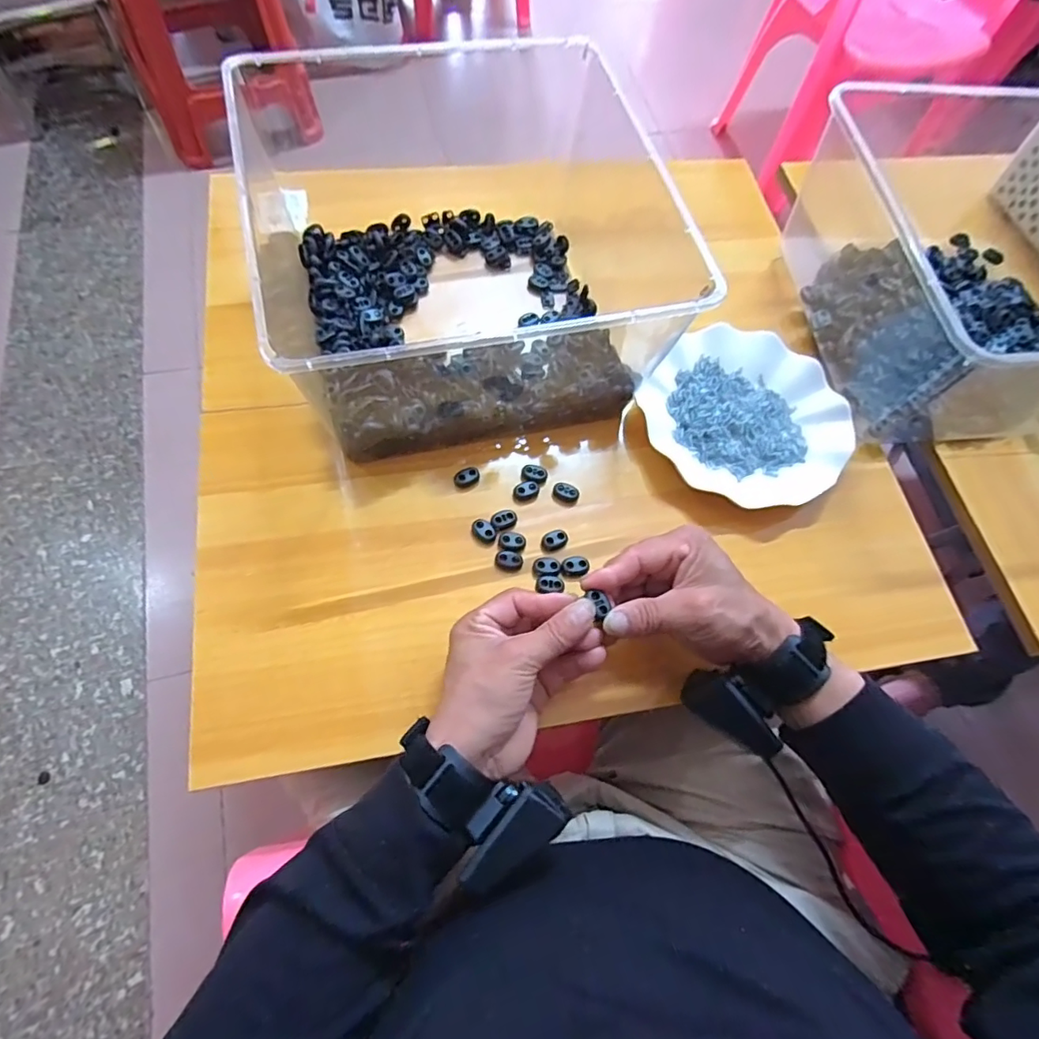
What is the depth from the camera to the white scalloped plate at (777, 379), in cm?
49.2
